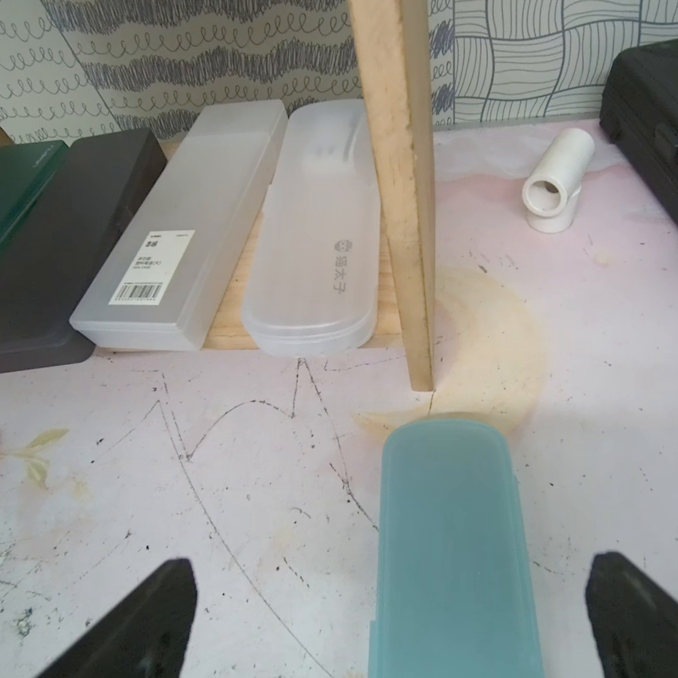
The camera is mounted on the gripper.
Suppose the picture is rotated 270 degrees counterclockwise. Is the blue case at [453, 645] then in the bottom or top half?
bottom

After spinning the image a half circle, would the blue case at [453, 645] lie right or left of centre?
left

